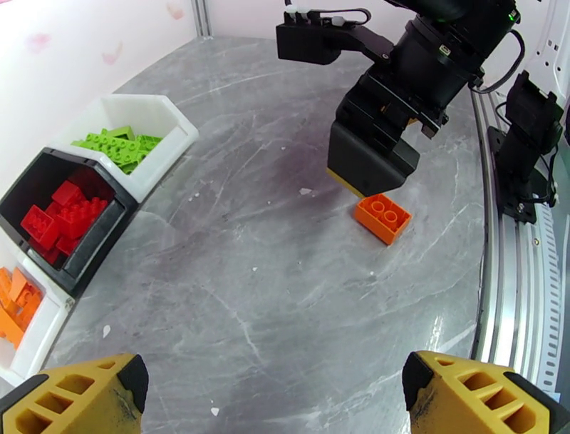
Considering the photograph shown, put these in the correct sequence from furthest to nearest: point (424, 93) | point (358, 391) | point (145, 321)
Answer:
point (145, 321) > point (358, 391) > point (424, 93)

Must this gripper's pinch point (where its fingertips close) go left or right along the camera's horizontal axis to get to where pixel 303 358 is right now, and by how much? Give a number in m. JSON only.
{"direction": "right", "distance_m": 0.020}

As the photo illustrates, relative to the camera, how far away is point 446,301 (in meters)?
0.235

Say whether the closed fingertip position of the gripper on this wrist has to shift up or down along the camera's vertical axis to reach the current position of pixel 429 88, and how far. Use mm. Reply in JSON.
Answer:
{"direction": "up", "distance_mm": 138}

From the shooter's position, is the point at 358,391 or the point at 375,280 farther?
the point at 375,280

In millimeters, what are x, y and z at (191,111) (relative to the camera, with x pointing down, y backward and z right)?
(-178, -429, -133)

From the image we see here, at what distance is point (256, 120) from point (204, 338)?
29.6cm

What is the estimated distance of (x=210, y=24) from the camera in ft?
2.245

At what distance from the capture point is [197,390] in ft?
0.677

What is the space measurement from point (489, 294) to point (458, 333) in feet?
0.193

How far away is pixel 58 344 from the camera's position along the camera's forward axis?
22.3 cm

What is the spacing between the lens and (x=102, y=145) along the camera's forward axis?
0.334 meters

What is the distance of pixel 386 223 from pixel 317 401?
169 millimetres

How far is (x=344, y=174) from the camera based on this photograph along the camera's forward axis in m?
0.202

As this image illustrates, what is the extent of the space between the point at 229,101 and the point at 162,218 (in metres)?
0.231

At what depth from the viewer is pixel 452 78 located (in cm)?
14.6

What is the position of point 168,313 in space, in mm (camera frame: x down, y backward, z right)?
(78, -246, -97)

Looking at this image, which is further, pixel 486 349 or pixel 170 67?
pixel 170 67

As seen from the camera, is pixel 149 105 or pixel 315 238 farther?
pixel 149 105

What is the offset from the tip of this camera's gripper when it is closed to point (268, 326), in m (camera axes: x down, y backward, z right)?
(0.034, -0.146, -0.009)

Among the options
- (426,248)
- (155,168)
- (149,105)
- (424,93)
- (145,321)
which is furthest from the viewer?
(149,105)

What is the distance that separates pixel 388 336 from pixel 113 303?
25.6 cm

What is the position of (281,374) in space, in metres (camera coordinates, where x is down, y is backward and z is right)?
(0.116, -0.213, 0.004)

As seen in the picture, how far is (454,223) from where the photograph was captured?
28.2 cm

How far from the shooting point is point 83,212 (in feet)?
0.873

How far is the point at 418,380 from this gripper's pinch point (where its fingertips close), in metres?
0.046
